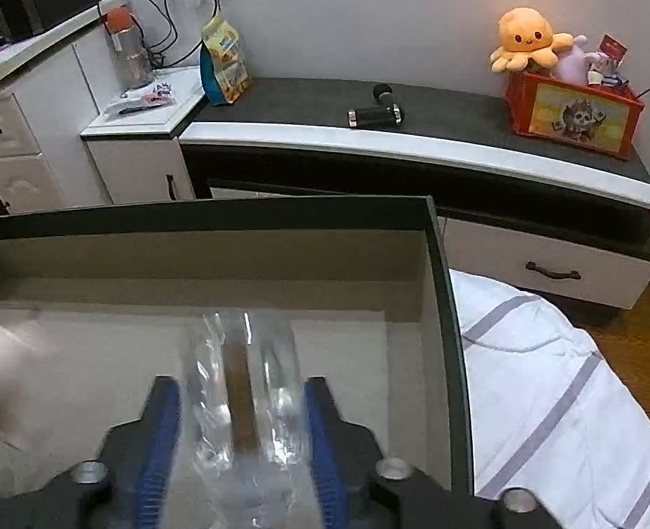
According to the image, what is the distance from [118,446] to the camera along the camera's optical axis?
3.21 inches

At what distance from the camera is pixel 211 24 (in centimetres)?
99.8

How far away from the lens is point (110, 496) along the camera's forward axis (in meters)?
0.067

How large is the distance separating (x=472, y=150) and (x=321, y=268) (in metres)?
0.781

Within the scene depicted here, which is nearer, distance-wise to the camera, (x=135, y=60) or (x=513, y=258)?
(x=513, y=258)

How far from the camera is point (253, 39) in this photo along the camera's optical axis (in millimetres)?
1123

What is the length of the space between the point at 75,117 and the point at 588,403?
1.213 metres

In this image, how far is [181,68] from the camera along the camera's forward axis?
119.5 centimetres

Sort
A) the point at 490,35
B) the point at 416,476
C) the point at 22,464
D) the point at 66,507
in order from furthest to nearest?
the point at 490,35
the point at 22,464
the point at 416,476
the point at 66,507

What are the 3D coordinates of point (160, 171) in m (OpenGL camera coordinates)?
(-0.420, 0.247, -1.057)

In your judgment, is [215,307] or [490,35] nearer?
[215,307]

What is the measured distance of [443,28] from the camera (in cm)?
99.6

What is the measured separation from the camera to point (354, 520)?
7.1 cm

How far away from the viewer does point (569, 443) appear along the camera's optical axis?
16.6 centimetres

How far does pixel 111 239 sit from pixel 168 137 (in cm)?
84.4

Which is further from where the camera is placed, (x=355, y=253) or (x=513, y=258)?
(x=513, y=258)

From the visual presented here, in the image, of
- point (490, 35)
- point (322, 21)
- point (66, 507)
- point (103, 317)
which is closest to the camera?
point (66, 507)

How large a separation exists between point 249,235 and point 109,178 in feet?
3.562

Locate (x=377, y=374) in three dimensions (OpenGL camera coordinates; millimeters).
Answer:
(25, -50, -198)

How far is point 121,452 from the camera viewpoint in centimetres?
8.0

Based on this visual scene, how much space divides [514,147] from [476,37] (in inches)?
13.31

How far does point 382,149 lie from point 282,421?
83.7 cm

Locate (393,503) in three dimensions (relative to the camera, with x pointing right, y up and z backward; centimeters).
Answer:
(1.5, -4.4, -7.3)
